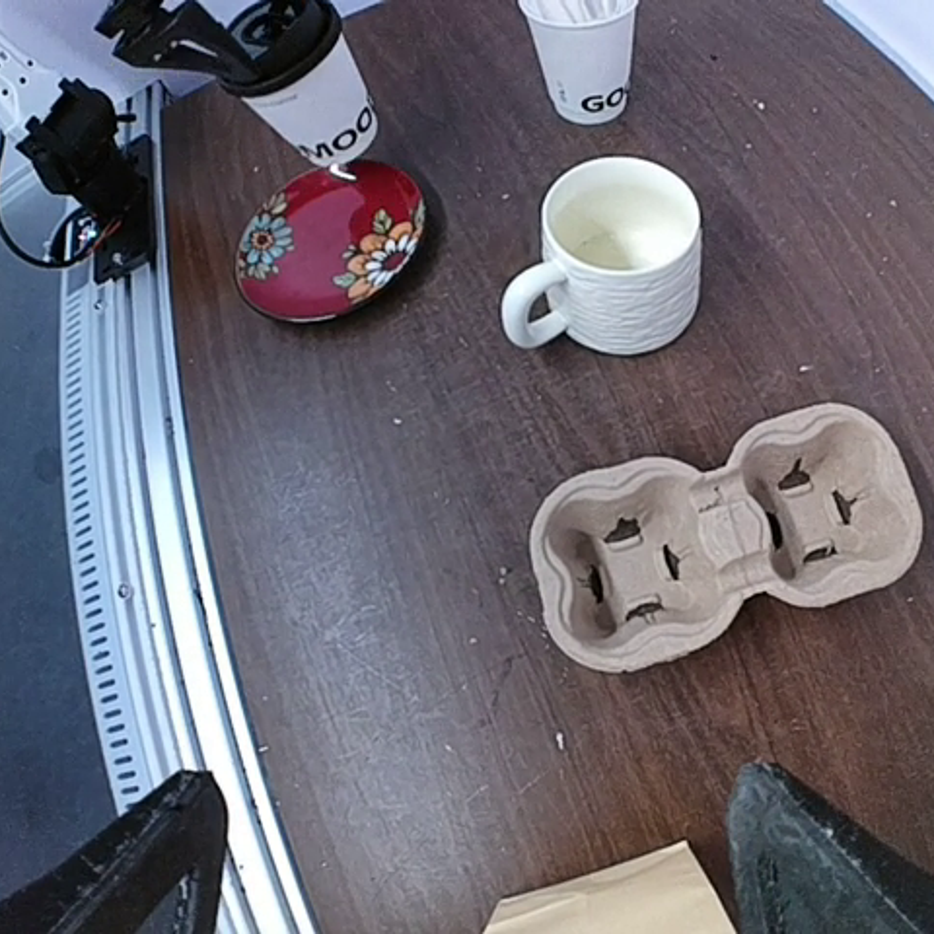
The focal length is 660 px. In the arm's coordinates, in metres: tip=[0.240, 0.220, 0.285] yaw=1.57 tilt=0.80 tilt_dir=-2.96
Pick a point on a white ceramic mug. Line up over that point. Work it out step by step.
White ceramic mug: pixel (602, 203)
Where the gripper would land: (565, 735)
Error right in the picture: about 0.047 m
Error up in the picture: about 0.306 m
Picture right, in the arm's axes = (cos(yaw), sin(yaw)) = (cos(1.57), sin(1.57)) = (0.001, 1.000)
Picture up, in the arm's axes = (-sin(yaw), cos(yaw)) = (-1.000, 0.001)
Move = error right * picture right + error up * picture up = 0.047 * (0.001, 1.000) + 0.306 * (-1.000, 0.001) = (-0.306, 0.047) m
Target = tip + move = (0.240, 0.220) + (-0.306, 0.047) = (-0.066, 0.267) m
Length of the move = sqrt((-0.306)^2 + 0.047^2) = 0.310 m
Lined up to begin with (within 0.02 m)? 0.310 >= 0.02, so no
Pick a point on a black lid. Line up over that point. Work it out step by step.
Black lid: pixel (287, 37)
Where the gripper would land: (565, 735)
Error right in the picture: about -0.127 m
Error up in the picture: about 0.381 m
Picture right, in the arm's axes = (cos(yaw), sin(yaw)) = (cos(1.57), sin(1.57)) = (0.001, 1.000)
Picture up, in the arm's axes = (-sin(yaw), cos(yaw)) = (-1.000, 0.001)
Move = error right * picture right + error up * picture up = -0.127 * (0.001, 1.000) + 0.381 * (-1.000, 0.001) = (-0.381, -0.127) m
Target = tip + move = (0.240, 0.220) + (-0.381, -0.127) = (-0.141, 0.093) m
Length of the move = sqrt((-0.381)^2 + (-0.127)^2) = 0.402 m
Lined up to begin with (within 0.02 m)? 0.402 >= 0.02, so no
